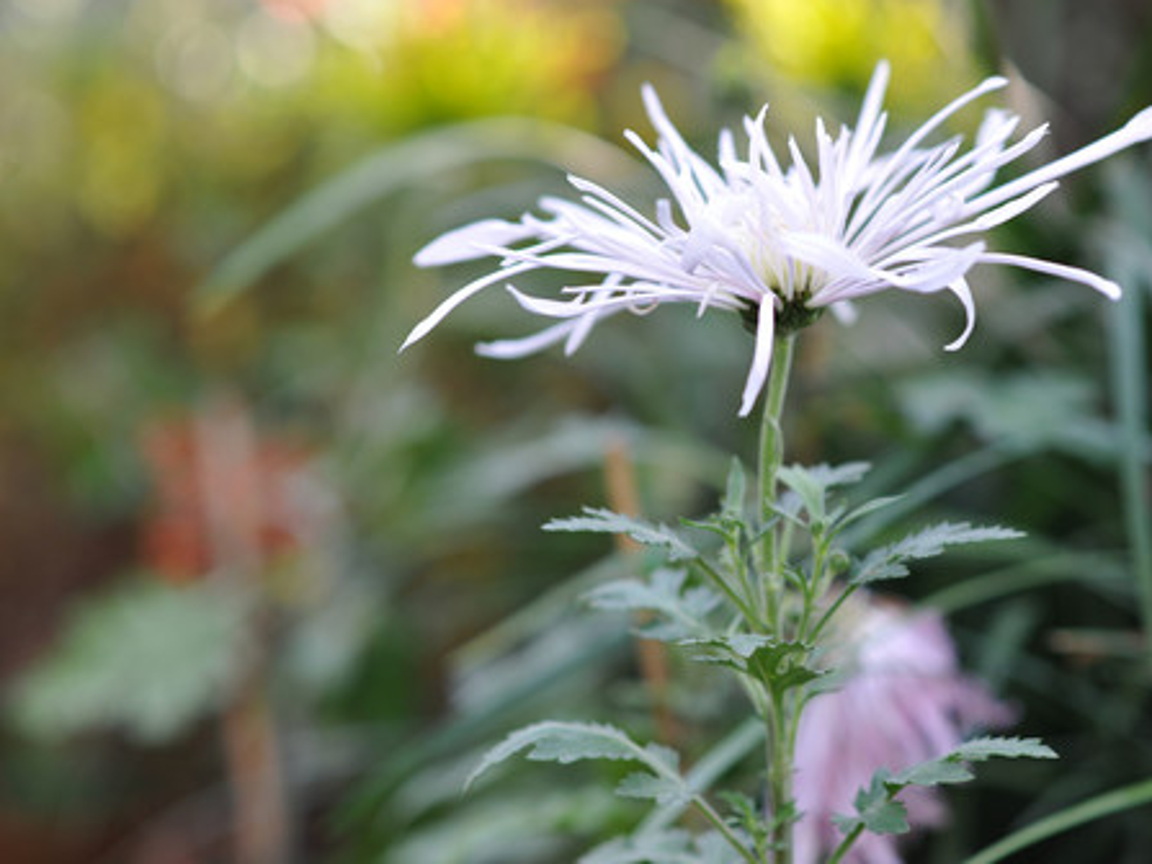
1. Am I right that the grass blade at 393,181 is wider than 2 cm? Return a boolean.
False
2. The grass blade at 393,181 and the dark green leaf at 578,749: which of them is farther from the lens?
The grass blade.
3. The grass blade at 393,181 from the dark green leaf at 578,749, distance?
~28.6 cm.
